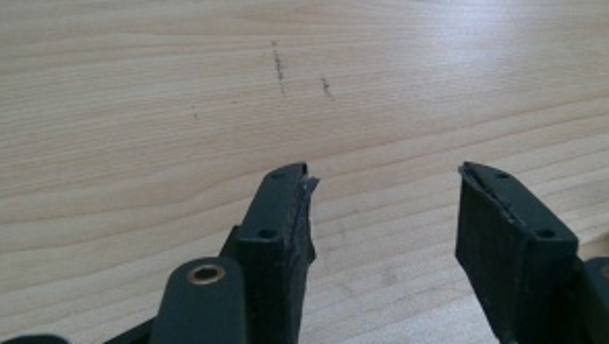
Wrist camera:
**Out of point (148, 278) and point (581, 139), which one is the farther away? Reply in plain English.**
Point (581, 139) is further.

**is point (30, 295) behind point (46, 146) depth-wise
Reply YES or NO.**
NO.

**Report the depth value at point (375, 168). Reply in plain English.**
Its depth is about 19.2 cm.

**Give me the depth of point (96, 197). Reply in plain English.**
Estimated at 18.7 cm.

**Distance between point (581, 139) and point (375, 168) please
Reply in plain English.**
My estimate is 9.9 cm.

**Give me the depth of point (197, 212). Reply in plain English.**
Roughly 18.2 cm from the viewpoint.

